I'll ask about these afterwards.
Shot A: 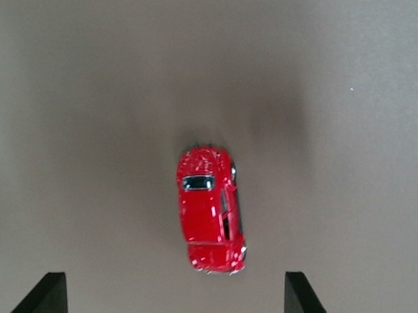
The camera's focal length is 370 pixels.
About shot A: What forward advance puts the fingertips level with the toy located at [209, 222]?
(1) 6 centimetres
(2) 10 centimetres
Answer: (1) 6 centimetres
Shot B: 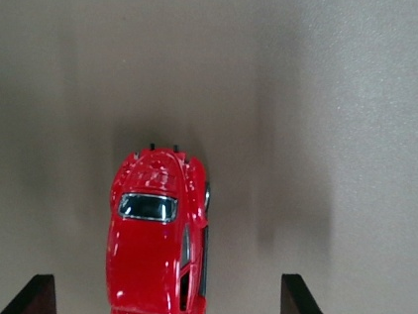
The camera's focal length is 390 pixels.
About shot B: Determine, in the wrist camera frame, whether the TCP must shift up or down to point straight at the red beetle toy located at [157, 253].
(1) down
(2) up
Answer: (2) up
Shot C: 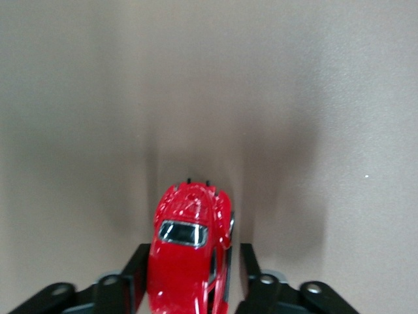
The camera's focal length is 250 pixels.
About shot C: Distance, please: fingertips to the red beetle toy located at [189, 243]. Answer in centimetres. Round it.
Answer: 4 centimetres
